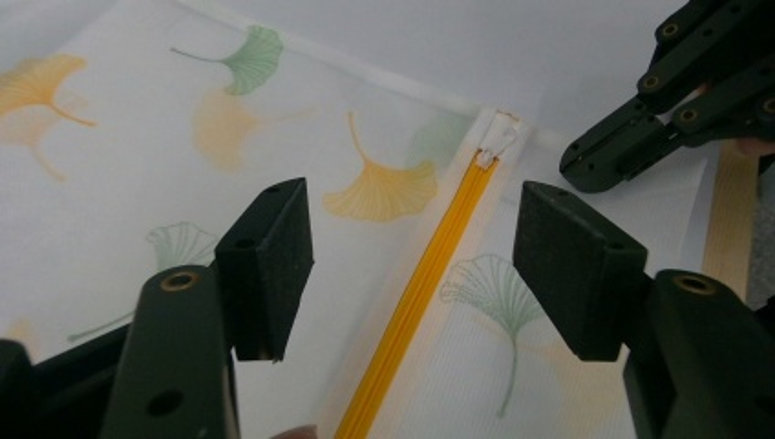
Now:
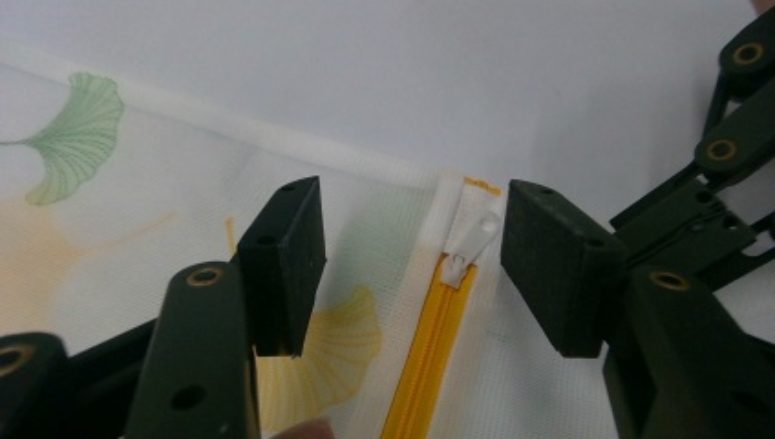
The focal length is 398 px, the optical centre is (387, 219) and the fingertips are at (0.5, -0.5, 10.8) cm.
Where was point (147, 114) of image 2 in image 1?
[297, 53]
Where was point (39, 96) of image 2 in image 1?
[228, 36]
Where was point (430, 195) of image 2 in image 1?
[472, 120]
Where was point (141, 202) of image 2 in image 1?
[294, 100]
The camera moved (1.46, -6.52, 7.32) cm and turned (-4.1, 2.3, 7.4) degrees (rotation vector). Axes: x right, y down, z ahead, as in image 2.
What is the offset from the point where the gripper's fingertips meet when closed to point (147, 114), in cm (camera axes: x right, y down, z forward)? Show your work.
Match in image 1: (297, 53)
Lens distortion: small
With the camera's turn undone = (297, 53) rotated by (4.1, -2.3, -7.4) degrees = (253, 31)
Shift in x = 253 − 147 = 106 px
Pixels from centre = 253 − 387 = -134 px
Depth = (focal length × move right − pixels from centre × move ahead) / shift = (398 × 1.46 − (-134) × 7.32) / 106 = (581.08 − (-980.88)) / 106 = 1561.96 / 106 = 14.7 cm
Right of the camera = (x − centre x) × depth / focal length = (147 − 387) × 14.7 / 398 = -8.9 cm
Down from the camera = (y − centre y) × depth / focal length = (114 − 219) × 14.7 / 398 = -3.9 cm
From the fingertips = (right, down, depth) − fingertips = (-8.9, -3.9, 14.7) − (0.5, -0.5, 10.8) = (-9.4, -3.4, 3.9) cm
Is that point where the fingertips would close? no
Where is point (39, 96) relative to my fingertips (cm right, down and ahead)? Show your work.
Match in image 1: (228, 36)
Lens distortion: small
With the camera's turn undone = (228, 36) rotated by (4.1, -2.3, -7.4) degrees = (178, 21)
Shift in x = 178 − 39 = 139 px
Pixels from centre = 178 − 387 = -209 px
Depth = (focal length × move right − pixels from centre × move ahead) / shift = (398 × 1.46 − (-209) × 7.32) / 139 = (581.08 − (-1529.88)) / 139 = 2110.96 / 139 = 15.2 cm
Right of the camera ≈ -13.4 cm
Down from the camera ≈ -4.8 cm
From the fingertips = (right, down, depth) − fingertips = (-13.4, -4.8, 15.2) − (0.5, -0.5, 10.8) = (-13.9, -4.3, 4.4) cm
Is that point where the fingertips would close? no
